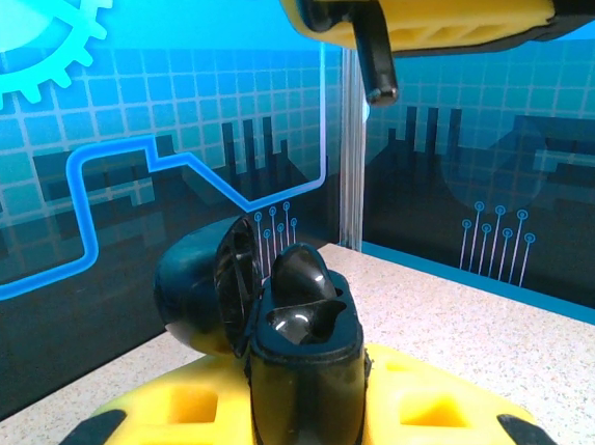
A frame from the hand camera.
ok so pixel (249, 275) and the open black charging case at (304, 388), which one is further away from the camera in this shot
Pixel (249, 275)
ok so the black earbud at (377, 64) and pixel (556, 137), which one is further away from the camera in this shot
Pixel (556, 137)
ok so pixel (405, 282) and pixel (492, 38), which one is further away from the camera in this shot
Pixel (405, 282)
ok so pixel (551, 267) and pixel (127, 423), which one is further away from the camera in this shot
Pixel (551, 267)
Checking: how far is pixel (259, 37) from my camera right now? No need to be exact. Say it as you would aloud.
Sixty-four centimetres
